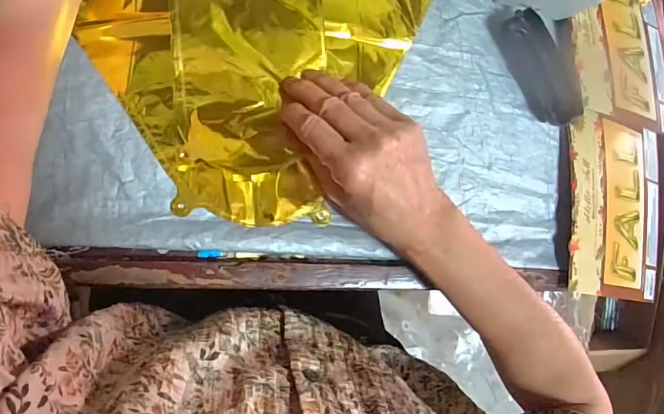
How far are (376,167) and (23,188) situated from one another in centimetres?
22.0

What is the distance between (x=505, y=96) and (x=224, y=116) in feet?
0.861

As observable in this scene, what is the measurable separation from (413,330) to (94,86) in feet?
3.246

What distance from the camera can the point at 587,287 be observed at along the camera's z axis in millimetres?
428

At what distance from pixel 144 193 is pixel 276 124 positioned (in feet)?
0.378

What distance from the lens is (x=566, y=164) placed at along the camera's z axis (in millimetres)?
438

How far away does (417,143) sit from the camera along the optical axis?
0.337 meters

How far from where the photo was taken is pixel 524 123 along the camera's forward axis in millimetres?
435

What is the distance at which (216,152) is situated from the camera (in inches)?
14.00

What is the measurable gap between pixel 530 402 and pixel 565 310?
0.752 metres

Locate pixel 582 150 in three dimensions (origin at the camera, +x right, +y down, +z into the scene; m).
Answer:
(0.264, -0.067, 0.441)

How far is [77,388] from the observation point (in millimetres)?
193

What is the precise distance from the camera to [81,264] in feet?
1.070

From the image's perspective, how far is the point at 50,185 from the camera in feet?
1.064

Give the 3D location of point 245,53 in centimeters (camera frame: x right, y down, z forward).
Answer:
(-6.3, -12.5, 36.6)

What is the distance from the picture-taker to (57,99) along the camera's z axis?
1.062 feet

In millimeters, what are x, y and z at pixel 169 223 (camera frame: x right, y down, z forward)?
(-122, 11, 344)

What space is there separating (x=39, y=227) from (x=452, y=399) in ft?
1.202
